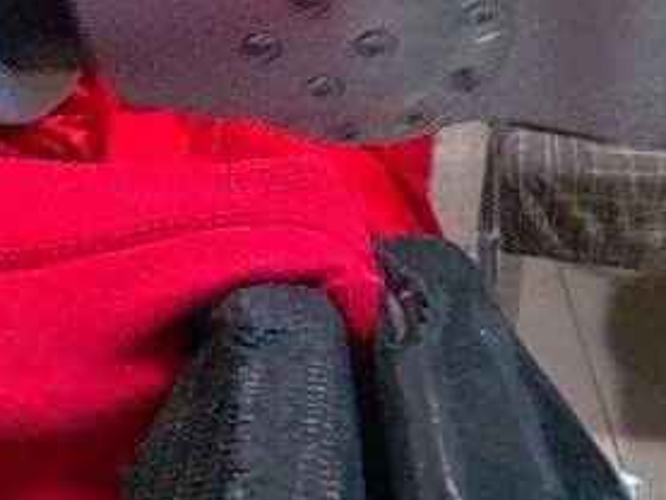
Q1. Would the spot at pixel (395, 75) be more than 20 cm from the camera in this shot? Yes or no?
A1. no

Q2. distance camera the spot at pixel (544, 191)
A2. 98.8 cm

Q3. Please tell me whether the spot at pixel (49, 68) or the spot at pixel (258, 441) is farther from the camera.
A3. the spot at pixel (49, 68)

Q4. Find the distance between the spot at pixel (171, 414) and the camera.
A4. 7.1 cm

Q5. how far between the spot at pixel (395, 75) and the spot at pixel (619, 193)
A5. 87.5 cm

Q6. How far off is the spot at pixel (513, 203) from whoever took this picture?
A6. 100.5 cm

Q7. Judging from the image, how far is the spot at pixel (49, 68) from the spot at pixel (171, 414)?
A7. 10.6 cm

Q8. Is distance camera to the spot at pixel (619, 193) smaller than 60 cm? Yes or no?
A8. no

